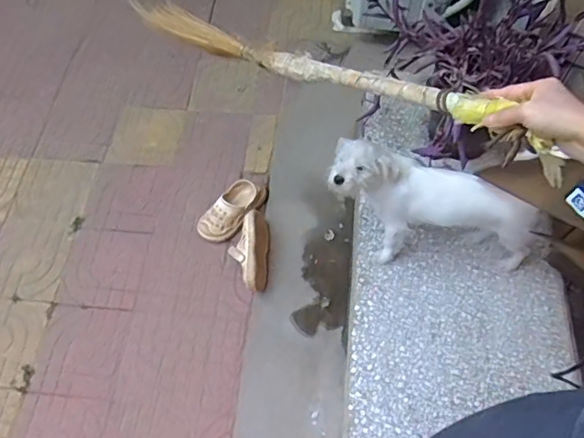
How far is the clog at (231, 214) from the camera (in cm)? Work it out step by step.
Opposite edges: (255, 183), (203, 240)
Actual size ≈ 24.4 cm
Size in the image = √((255 − 203)² + (240 − 183)²) = 77 px
Focal length ≈ 520 px
Distance = focal length × actual size / size in the image = 520 × 24.4 / 77 = 164.8 cm
